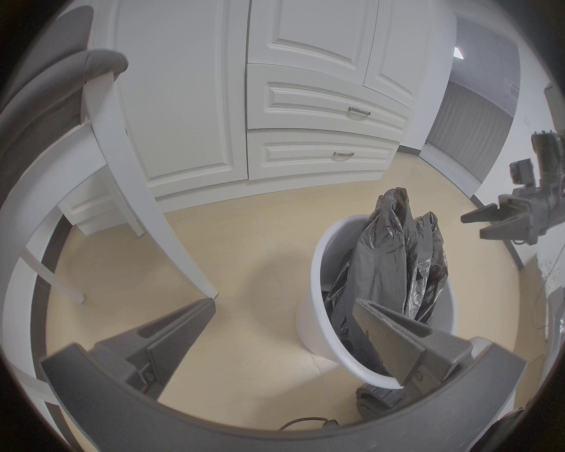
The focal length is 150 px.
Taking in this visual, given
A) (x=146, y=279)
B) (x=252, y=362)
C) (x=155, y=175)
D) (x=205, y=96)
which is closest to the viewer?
(x=252, y=362)

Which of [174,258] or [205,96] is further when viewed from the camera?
[205,96]

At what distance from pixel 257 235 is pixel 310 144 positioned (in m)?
0.37

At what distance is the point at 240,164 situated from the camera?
1.566ft

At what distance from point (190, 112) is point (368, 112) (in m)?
0.60

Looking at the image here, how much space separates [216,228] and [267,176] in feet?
0.86

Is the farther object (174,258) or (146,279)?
(146,279)

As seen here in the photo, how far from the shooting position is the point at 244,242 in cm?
45.6

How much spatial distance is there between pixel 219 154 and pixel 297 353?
0.57 meters

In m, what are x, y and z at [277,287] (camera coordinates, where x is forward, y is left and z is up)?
(0.375, 0.013, -0.154)

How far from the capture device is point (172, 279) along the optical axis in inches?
13.78

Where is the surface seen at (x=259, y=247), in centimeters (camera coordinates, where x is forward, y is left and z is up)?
(45.0, 6.9, -6.1)

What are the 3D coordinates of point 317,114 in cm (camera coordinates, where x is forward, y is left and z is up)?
(41.8, -11.5, 36.4)

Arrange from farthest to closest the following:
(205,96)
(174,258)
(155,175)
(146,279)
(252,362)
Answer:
1. (155,175)
2. (146,279)
3. (205,96)
4. (252,362)
5. (174,258)

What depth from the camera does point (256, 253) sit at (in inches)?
17.12

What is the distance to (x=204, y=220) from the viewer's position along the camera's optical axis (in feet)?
1.64

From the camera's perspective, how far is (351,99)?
39.9 cm

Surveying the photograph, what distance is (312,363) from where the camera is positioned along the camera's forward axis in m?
0.26

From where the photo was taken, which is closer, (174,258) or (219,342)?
(174,258)

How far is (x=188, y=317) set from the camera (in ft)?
0.20

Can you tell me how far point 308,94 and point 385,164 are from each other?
63.1cm

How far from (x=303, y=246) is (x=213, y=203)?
14.72 inches

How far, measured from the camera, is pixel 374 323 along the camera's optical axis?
0.07 metres
